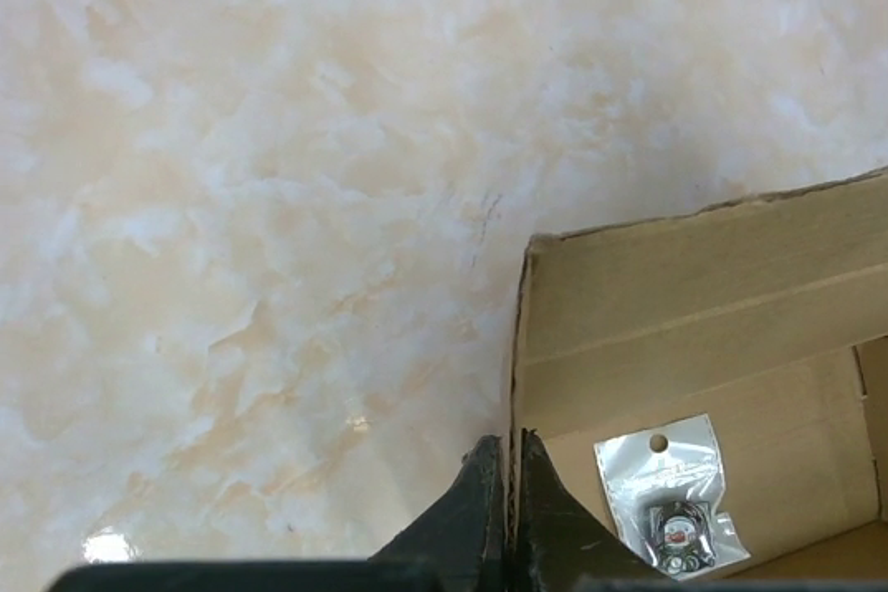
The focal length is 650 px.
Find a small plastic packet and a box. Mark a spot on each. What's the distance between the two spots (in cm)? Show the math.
Small plastic packet: pixel (662, 473), depth ≈ 26.1 cm
Box: pixel (839, 470), depth ≈ 27.9 cm
Gap across the image ≈ 8.1 cm
Depth gap = 27.9 - 26.1 = 1.8 cm
Straight-line distance = √(gap across the image² + depth gap²) = √(8.1² + 1.8²) = 8.3 cm
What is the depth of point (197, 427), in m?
0.247
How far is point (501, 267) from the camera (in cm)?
27.0
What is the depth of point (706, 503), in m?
0.265
